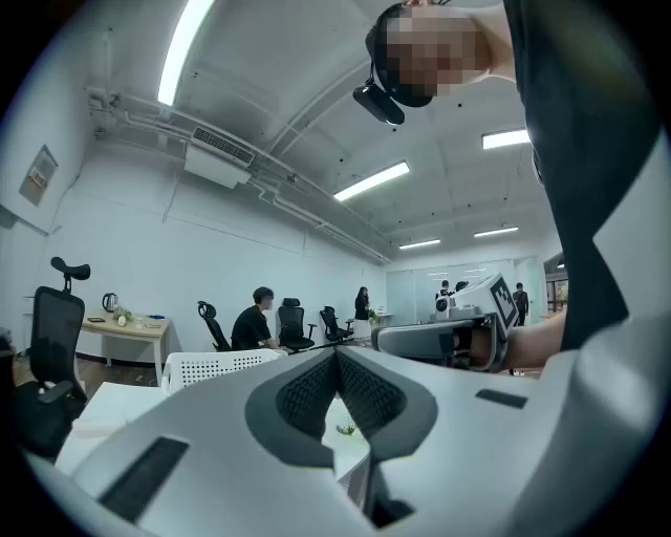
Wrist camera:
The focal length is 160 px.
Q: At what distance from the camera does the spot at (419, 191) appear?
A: Roughly 337.9 centimeters
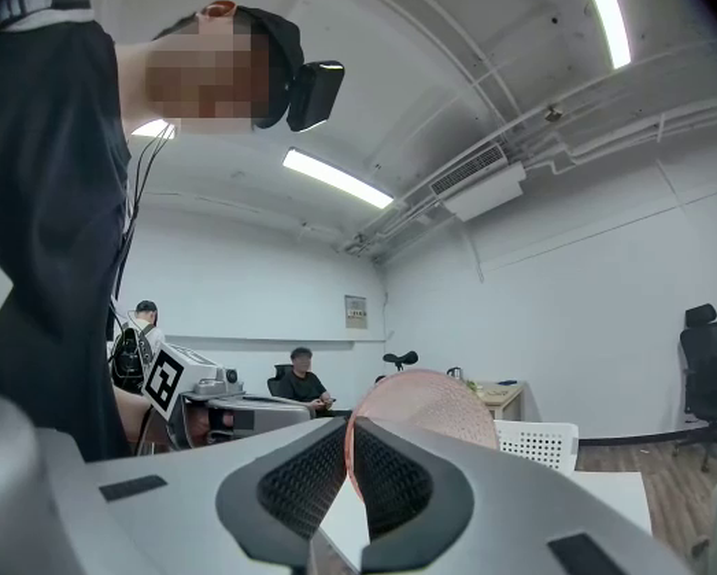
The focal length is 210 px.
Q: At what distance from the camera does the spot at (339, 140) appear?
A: Roughly 206.2 centimeters
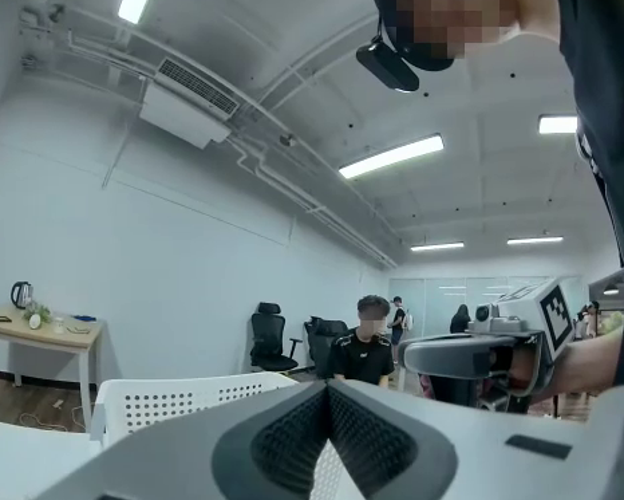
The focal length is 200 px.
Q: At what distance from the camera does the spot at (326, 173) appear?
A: Roughly 358.8 centimeters
